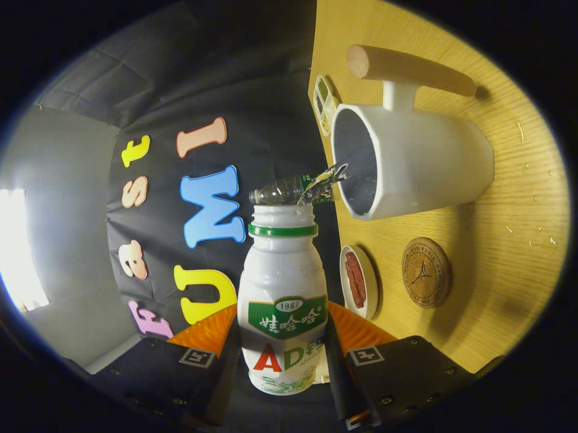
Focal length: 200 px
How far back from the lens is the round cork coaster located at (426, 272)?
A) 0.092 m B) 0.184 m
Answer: B) 0.184 m
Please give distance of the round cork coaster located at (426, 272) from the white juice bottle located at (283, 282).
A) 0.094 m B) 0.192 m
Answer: B) 0.192 m
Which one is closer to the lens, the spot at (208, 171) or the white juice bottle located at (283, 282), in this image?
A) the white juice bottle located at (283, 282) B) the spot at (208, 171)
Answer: A) the white juice bottle located at (283, 282)
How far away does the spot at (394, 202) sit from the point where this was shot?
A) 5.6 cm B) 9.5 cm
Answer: B) 9.5 cm
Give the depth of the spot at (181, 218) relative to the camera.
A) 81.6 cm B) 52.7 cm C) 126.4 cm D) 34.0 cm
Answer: A) 81.6 cm
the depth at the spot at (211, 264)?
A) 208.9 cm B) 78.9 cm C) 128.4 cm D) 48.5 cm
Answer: B) 78.9 cm
